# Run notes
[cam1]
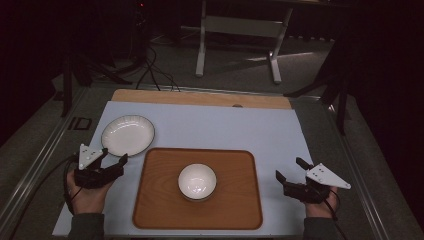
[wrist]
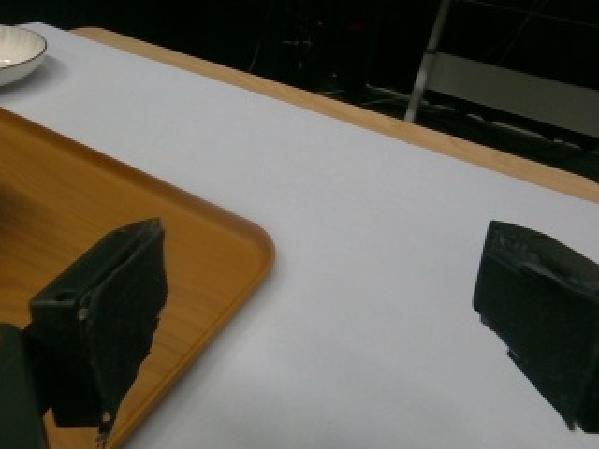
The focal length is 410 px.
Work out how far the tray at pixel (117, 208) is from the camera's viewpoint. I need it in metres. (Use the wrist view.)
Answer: 0.283
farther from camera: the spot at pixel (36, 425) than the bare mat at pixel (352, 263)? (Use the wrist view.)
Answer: No
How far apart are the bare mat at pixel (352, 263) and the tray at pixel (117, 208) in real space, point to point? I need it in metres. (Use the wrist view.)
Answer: 0.170
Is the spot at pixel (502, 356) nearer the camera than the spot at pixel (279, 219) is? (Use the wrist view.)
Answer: Yes
